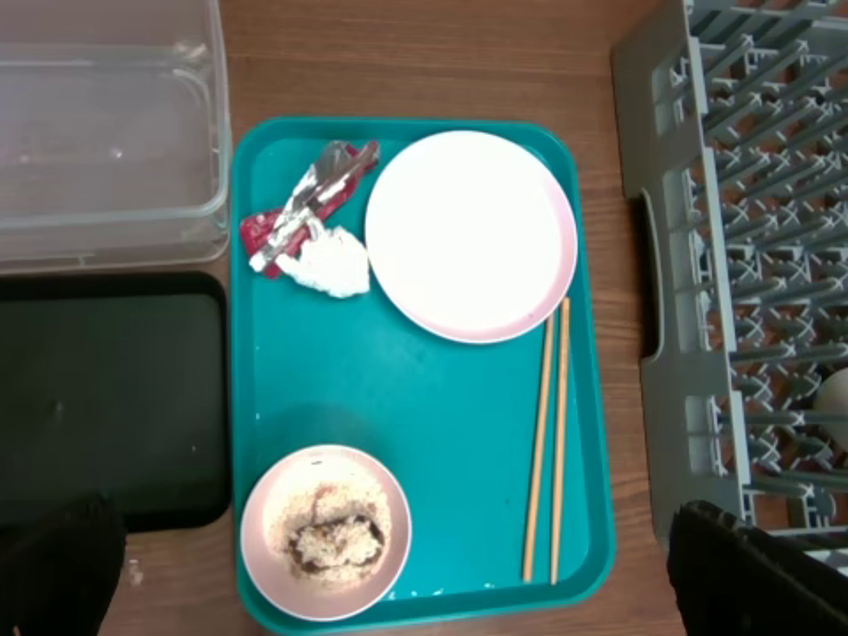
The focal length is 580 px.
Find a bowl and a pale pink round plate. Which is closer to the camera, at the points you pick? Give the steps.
Bowl: at (313, 603), depth ~ 40.8 cm
Pale pink round plate: at (470, 212), depth ~ 50.6 cm
Compare the depths: 40.8 < 50.6
Closer to the camera: bowl
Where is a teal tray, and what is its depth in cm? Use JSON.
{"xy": [348, 378], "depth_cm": 47.2}
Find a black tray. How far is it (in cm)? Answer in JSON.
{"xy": [30, 391], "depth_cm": 43.2}
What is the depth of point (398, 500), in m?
0.42
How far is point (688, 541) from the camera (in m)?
0.09
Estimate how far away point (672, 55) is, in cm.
47.9
